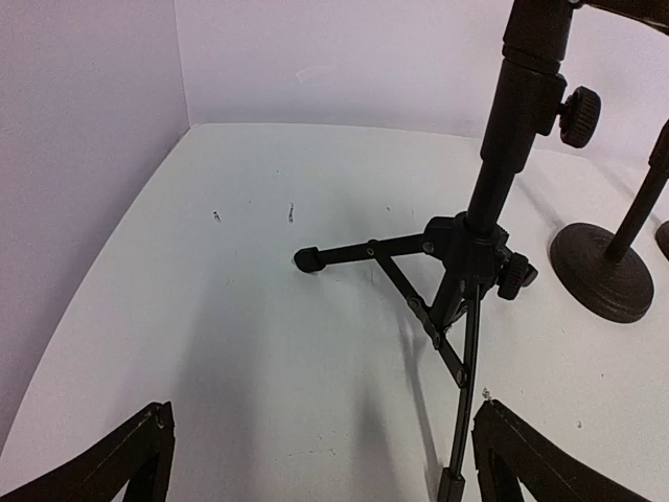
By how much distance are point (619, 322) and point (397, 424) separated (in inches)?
7.85

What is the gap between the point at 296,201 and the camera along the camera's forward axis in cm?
30.7

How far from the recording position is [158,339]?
19.9 cm

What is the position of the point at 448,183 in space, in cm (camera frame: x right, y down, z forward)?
(12.4, -6.1, 33.8)

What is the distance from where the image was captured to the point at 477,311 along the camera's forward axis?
0.148 meters

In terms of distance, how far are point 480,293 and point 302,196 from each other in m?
0.199

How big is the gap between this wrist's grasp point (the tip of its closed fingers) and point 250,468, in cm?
8.5

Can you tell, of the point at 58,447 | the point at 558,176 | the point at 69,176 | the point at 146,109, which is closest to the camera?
the point at 58,447

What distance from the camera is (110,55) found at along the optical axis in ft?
0.803

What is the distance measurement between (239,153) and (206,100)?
0.128 metres

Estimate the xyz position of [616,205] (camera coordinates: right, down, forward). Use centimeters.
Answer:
(35.9, -4.8, 33.5)

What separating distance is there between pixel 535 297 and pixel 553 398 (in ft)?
0.272

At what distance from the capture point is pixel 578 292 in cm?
22.6

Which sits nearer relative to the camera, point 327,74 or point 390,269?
point 390,269

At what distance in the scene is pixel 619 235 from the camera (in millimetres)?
222

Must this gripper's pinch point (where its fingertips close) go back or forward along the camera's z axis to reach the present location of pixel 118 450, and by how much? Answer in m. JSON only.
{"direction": "back", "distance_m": 0.029}

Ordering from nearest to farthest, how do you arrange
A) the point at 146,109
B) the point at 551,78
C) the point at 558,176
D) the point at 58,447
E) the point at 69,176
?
the point at 551,78, the point at 58,447, the point at 69,176, the point at 146,109, the point at 558,176

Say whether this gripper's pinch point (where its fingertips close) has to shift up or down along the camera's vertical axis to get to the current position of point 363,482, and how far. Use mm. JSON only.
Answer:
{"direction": "down", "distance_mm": 60}

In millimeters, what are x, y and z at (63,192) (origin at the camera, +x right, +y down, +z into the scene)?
(-195, -39, 214)

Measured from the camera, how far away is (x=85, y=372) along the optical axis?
0.575 feet

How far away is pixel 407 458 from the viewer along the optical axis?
0.499ft

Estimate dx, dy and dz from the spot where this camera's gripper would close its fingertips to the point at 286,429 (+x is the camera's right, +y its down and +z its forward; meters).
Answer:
(-0.019, 0.041, 0.070)

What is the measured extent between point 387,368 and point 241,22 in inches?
15.92

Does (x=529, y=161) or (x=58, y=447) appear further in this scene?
(x=529, y=161)

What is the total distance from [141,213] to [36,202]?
0.111 meters

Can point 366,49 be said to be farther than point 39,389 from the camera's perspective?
Yes

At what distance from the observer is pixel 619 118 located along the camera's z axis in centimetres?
40.6
